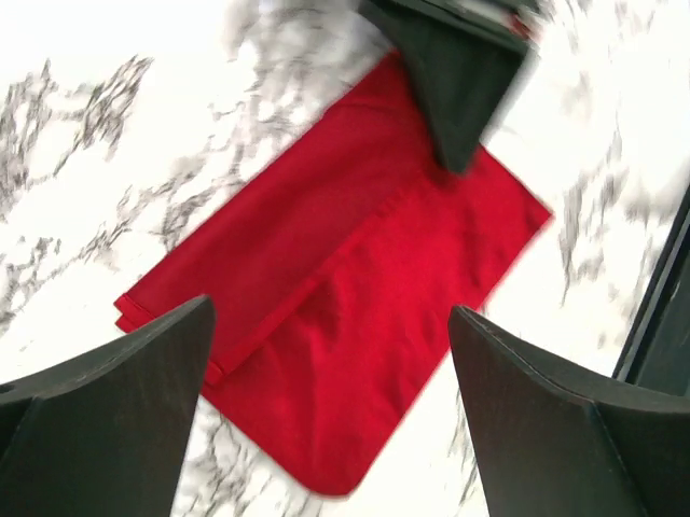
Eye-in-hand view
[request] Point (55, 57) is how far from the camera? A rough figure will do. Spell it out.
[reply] Two hundred forty millimetres
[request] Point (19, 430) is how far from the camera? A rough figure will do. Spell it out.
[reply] Sixty-one millimetres
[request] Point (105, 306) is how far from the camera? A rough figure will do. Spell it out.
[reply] Two hundred twenty-nine millimetres
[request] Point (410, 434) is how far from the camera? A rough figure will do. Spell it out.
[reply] Two hundred fifty-nine millimetres
